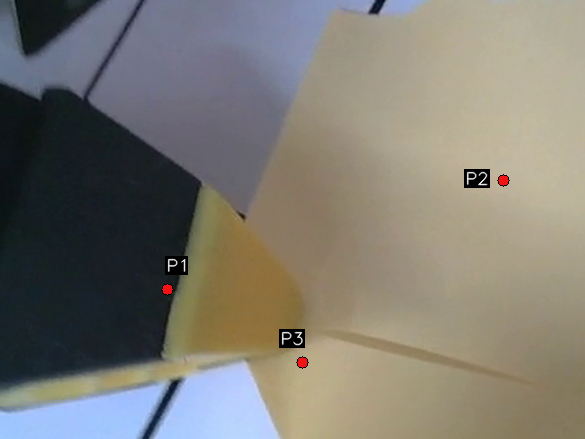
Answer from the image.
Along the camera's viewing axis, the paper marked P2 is 159 mm out.
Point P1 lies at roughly 120 mm from the camera.
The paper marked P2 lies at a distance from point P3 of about 69 mm.
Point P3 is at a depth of 167 mm.
